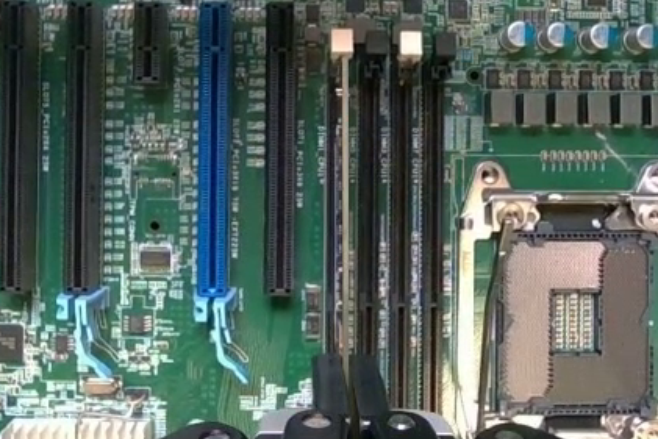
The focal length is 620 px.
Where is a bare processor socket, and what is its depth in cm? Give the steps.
Position in the image: (575, 316)
Opposite edges: (570, 191), (570, 419)
Size in pixels = 419 - 191 = 228 px
Physical size: about 7.4 cm
Distance = focal length * physical size / size in pixels = 620 * 7.4 / 228 = 20.1 cm
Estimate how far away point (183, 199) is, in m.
0.197
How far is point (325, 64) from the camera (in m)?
0.199
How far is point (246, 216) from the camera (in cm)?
19.7
